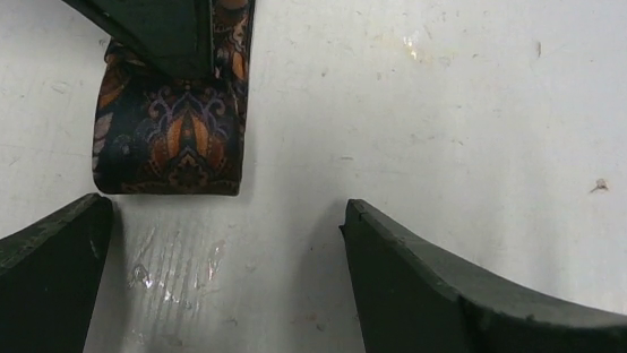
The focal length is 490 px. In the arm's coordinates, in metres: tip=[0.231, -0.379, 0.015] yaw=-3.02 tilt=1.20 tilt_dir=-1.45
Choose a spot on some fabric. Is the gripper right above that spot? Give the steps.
Fabric: pixel (169, 121)
Spot straight below the gripper: (225, 210)
Gap right in the image ≈ -0.016 m
Gap up in the image ≈ 0.021 m
Image right, in the arm's axes = (cos(yaw), sin(yaw)) = (cos(-3.02), sin(-3.02)) = (-0.993, -0.121)
Image up, in the arm's axes = (-sin(yaw), cos(yaw)) = (0.121, -0.993)
Move = gap right * image right + gap up * image up = -0.016 * (-0.993, -0.121) + 0.021 * (0.121, -0.993) = (0.018, -0.019) m
New position = tip + move = (0.231, -0.379) + (0.018, -0.019) = (0.249, -0.398) m
Distance to move = sqrt(0.018^2 + (-0.019)^2) = 0.026 m
Lined up (within 0.02 m)? 0.026 >= 0.02, so no
